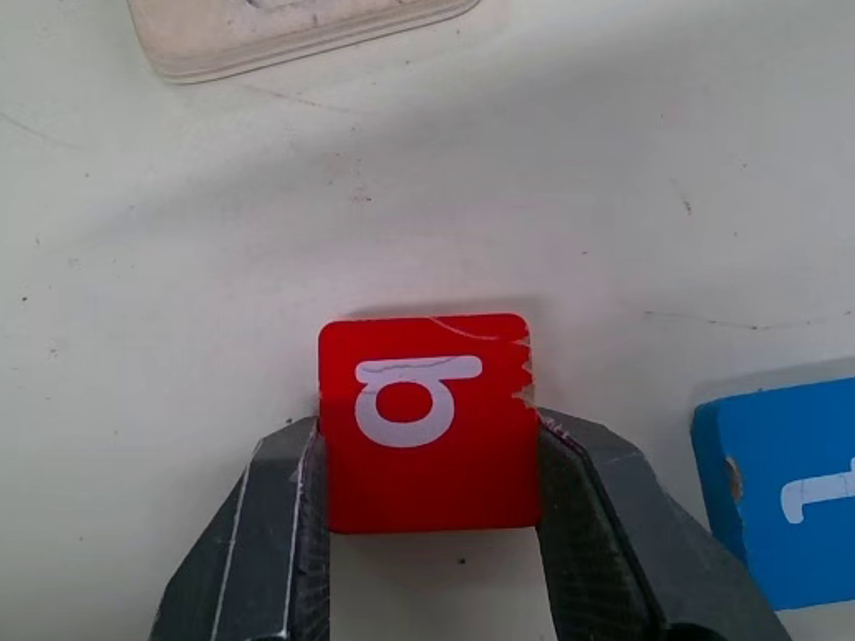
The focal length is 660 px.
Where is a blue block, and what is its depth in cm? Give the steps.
Position in the image: (801, 466)
Endpoints: (795, 388), (828, 601)
Apparent span = √((828 - 795)² + (601 - 388)²) = 216 px
Real span ≈ 3.0 cm
Distance = focal length · real span / apparent span = 660 · 3.0 / 216 = 9.2 cm
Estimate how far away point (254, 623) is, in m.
0.061
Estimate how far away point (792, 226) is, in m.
0.111
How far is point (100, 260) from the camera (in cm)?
11.4
